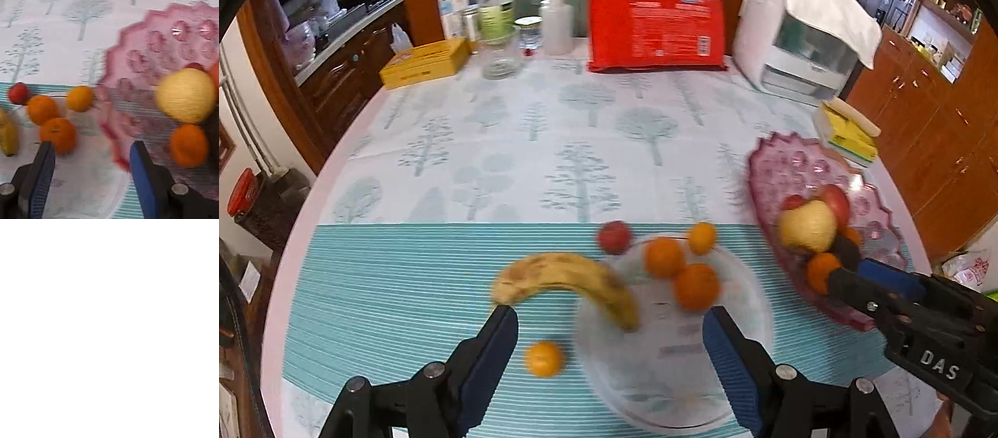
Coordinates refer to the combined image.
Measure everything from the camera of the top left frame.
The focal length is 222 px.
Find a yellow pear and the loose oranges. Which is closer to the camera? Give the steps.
Yellow pear: at (186, 96), depth ≈ 20.4 cm
Loose oranges: at (57, 135), depth ≈ 24.5 cm
Compare the depths: 20.4 < 24.5
Closer: yellow pear
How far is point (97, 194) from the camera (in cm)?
23.6
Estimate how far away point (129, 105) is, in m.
0.24
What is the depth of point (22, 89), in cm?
30.0
